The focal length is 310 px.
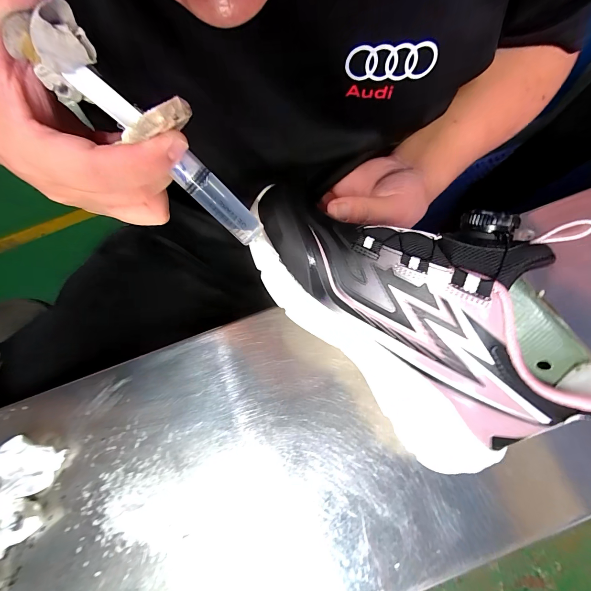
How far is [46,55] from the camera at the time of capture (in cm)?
13.0

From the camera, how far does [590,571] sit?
0.233m

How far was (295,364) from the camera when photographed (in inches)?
10.95

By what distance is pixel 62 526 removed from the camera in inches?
9.32

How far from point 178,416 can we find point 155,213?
169mm

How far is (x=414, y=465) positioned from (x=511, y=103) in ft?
1.038

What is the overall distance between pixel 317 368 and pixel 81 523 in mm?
222

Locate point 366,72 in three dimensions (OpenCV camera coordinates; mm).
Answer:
(47, -146, 211)

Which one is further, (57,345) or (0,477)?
(57,345)

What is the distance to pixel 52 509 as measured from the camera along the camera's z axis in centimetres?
24.2

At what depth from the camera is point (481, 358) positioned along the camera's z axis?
0.170 m

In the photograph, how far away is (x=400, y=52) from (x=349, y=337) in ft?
0.600

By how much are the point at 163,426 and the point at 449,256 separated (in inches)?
9.93

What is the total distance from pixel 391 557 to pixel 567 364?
0.177 metres

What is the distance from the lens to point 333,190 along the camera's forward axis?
288mm

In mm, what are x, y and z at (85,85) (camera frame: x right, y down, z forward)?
(-93, -93, 141)

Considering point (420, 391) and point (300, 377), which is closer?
point (420, 391)

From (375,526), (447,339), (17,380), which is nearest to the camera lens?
(447,339)

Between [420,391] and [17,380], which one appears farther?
[17,380]

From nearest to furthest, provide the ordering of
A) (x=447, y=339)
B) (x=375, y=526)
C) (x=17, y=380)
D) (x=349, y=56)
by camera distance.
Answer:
(x=447, y=339)
(x=349, y=56)
(x=375, y=526)
(x=17, y=380)

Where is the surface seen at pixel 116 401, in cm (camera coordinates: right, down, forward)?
(-15.6, 9.3, 26.9)

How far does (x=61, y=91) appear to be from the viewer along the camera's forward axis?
0.142 metres

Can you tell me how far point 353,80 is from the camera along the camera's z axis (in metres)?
0.217
